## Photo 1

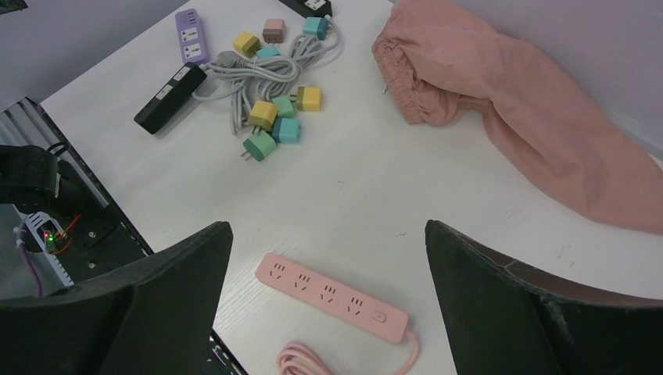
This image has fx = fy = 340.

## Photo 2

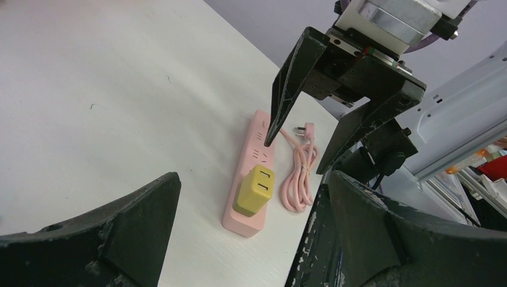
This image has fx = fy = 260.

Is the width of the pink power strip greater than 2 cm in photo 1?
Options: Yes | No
Yes

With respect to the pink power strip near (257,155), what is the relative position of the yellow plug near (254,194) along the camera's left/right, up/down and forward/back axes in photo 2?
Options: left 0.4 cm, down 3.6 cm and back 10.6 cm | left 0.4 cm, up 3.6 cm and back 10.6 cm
left 0.4 cm, down 3.6 cm and back 10.6 cm

